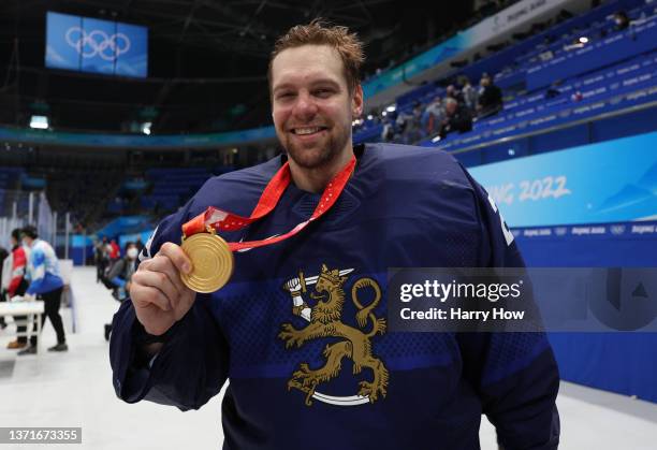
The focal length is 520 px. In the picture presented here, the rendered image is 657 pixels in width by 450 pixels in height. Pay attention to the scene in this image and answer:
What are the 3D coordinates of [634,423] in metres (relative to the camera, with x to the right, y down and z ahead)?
(1.85, 1.20, 3.17)

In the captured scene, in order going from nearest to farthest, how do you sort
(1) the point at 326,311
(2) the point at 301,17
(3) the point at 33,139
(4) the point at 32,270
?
(1) the point at 326,311 → (4) the point at 32,270 → (2) the point at 301,17 → (3) the point at 33,139

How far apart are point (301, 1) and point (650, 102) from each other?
61.9ft

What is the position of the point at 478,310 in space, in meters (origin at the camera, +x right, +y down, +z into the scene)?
(0.33, 0.19, 1.16)

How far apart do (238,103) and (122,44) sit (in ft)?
30.0

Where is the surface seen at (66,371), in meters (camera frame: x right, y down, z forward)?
(-2.53, 1.41, 5.05)

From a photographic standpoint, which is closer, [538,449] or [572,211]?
[538,449]

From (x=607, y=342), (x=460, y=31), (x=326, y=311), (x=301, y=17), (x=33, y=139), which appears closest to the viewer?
(x=326, y=311)

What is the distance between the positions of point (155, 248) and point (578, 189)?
12.4 feet

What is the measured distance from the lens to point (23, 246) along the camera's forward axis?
652 cm

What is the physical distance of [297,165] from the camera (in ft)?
3.90

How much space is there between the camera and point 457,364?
1079 millimetres

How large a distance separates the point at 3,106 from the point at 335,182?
12.8 m

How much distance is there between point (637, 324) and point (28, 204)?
9694 millimetres

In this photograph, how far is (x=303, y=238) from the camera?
1.11 m

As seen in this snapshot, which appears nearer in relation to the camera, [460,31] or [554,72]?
[554,72]

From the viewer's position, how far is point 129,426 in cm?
345

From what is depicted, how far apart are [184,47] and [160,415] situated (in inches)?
1079

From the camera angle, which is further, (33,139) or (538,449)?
(33,139)

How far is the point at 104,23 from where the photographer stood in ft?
71.7

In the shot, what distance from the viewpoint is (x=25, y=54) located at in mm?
25922

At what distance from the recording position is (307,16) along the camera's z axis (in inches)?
851

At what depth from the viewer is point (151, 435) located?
3293mm
